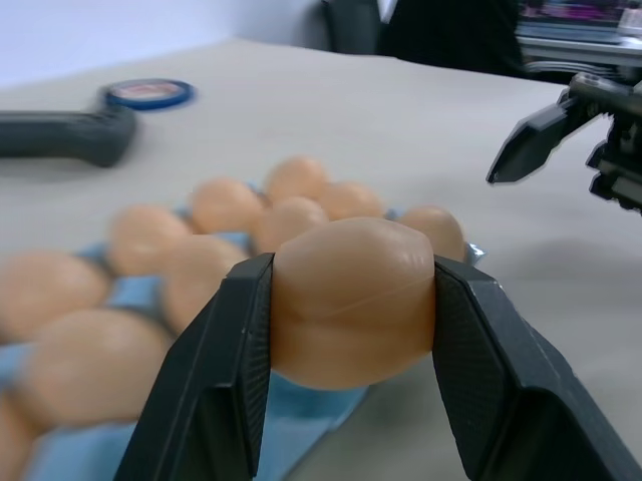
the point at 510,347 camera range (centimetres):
6.4
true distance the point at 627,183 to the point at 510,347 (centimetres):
19.0
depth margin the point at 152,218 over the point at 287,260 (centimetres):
8.8
